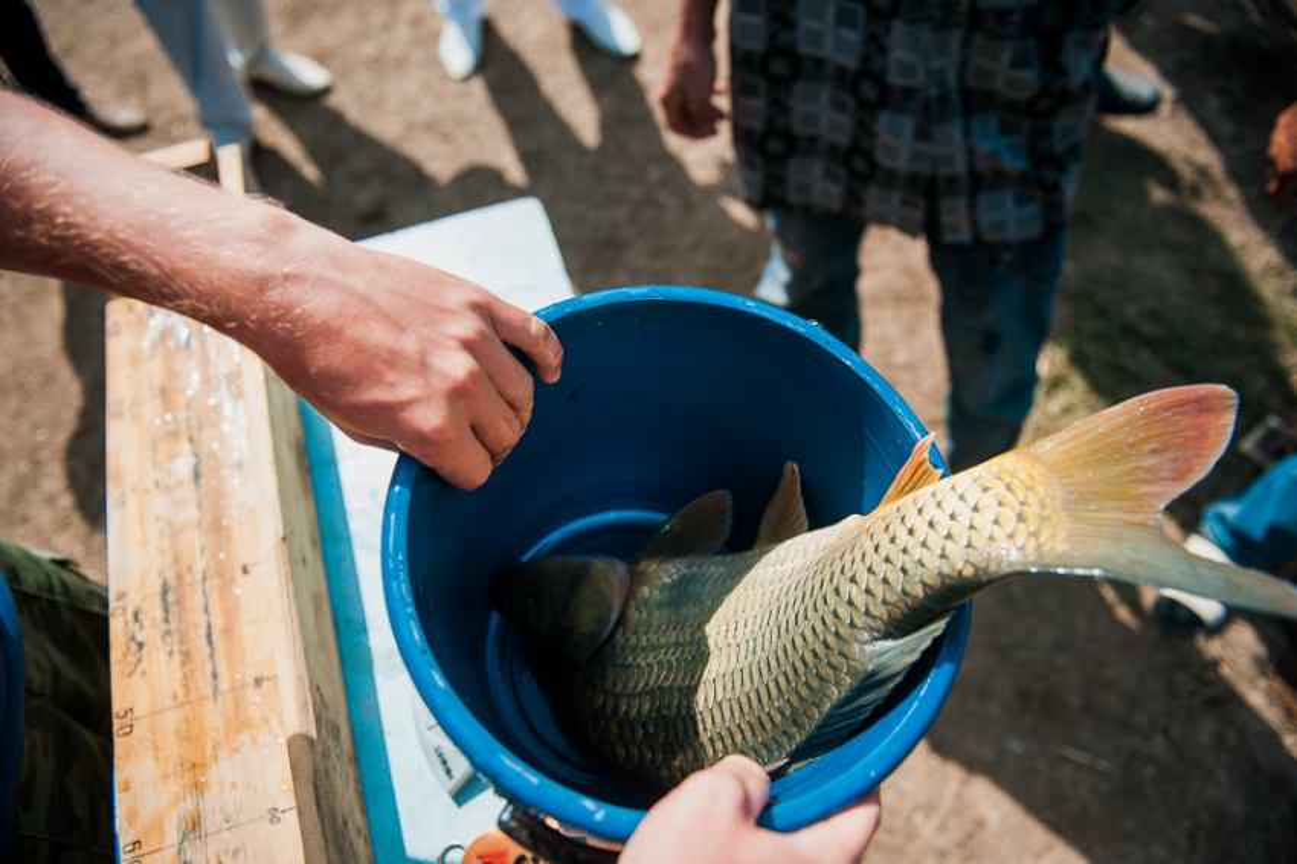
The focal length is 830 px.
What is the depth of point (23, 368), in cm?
165.0
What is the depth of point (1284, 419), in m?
1.558
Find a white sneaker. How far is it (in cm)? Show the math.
Position in the image: (289, 74)
Edge pixels: (247, 63), (331, 83)
Size in the image = √((331 − 247)² + (83 − 63)²) = 86 px
True size ≈ 20.0 cm
Distance = focal length × true size / size in the image = 830 × 20.0 / 86 = 193.0 cm
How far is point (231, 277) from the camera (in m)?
0.663
